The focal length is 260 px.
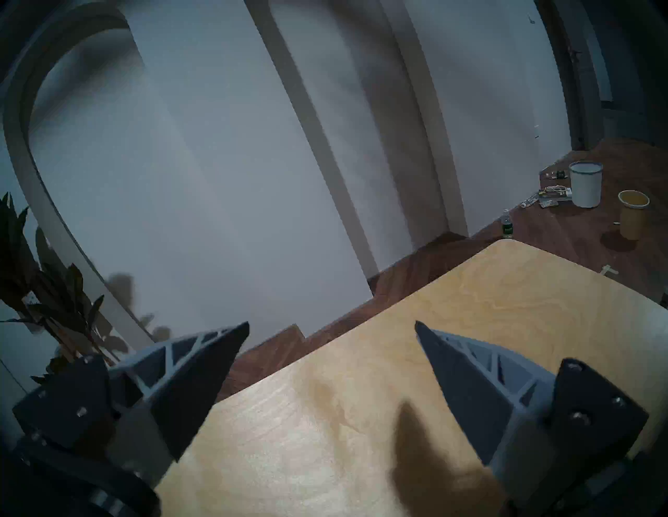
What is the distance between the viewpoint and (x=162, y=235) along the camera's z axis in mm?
1238

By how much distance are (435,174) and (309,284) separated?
3.682 feet

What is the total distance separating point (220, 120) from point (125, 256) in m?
0.85

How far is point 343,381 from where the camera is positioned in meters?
0.28

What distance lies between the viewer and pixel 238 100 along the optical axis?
1004 mm

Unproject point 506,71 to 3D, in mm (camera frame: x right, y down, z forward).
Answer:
(1162, -1242, 1377)

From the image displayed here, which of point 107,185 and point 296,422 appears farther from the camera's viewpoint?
point 107,185

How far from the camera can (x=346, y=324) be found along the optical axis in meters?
1.45

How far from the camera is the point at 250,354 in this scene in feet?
5.12

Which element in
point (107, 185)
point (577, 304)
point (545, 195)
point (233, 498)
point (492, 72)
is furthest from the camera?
point (545, 195)

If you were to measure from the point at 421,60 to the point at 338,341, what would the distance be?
1563 mm

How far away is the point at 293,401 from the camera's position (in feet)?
0.92

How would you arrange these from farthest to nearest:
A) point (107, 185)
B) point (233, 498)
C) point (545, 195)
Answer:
point (545, 195) → point (107, 185) → point (233, 498)

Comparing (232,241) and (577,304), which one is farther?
(232,241)

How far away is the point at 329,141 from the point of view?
137.1cm

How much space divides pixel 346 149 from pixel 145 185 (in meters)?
1.07

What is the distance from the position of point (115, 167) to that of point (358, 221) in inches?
52.70

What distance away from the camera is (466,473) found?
0.522 feet

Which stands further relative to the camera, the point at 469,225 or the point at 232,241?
the point at 469,225

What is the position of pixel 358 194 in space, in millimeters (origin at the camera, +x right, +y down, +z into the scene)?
(169, -390, 1528)

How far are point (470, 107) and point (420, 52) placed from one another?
44.3 cm

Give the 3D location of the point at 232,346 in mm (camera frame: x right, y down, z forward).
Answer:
(-38, 34, 96)

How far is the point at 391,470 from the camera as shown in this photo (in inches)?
7.26
